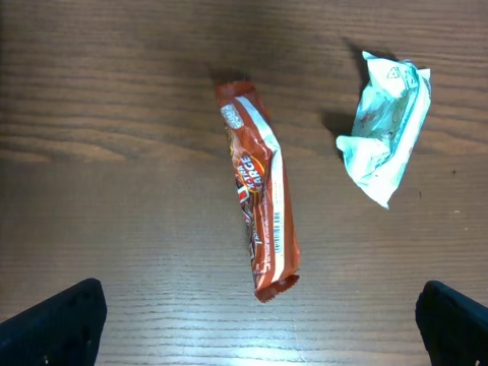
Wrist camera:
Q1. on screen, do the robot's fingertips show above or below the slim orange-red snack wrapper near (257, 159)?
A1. Below

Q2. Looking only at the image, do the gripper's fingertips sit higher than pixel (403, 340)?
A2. Yes

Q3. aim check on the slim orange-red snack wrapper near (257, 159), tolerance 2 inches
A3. Yes

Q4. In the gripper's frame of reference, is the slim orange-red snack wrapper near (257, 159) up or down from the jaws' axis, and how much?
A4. 0.9 inches down

